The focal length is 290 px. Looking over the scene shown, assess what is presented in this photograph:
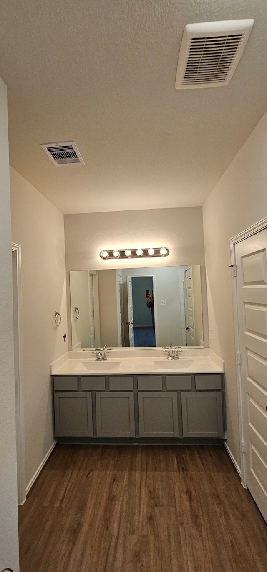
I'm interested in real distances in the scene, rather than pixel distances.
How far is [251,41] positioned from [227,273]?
68.4 inches

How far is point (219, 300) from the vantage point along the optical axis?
9.76 ft

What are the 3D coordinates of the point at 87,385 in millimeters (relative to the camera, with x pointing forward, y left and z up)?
(3104, 481, -1045)

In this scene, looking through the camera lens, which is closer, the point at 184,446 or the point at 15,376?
the point at 15,376

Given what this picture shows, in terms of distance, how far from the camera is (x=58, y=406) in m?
3.12

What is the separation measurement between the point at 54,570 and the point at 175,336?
2.39 m

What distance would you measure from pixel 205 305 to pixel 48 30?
9.90 ft

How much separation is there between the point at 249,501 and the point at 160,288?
2.24 metres

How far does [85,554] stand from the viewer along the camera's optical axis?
1.81 m

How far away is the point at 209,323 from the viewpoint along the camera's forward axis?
3.52 m

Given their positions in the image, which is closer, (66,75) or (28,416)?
(66,75)

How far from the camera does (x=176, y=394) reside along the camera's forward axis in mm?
3006

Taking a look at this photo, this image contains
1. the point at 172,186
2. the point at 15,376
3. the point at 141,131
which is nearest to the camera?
the point at 141,131

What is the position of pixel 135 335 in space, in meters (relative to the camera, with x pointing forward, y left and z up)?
(3.68, -0.02, -0.63)

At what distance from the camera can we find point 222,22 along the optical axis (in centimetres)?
113

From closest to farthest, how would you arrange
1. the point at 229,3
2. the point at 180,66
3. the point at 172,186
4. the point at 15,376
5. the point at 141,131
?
the point at 229,3
the point at 180,66
the point at 141,131
the point at 15,376
the point at 172,186

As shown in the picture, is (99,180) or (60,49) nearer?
(60,49)

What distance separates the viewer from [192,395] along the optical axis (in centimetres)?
300

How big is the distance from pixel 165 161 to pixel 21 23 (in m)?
1.40

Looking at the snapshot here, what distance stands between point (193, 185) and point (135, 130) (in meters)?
1.18

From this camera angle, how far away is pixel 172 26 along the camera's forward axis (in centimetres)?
114

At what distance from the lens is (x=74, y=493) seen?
7.83 ft

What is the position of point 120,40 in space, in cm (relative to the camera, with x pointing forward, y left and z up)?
(118, 5, 99)
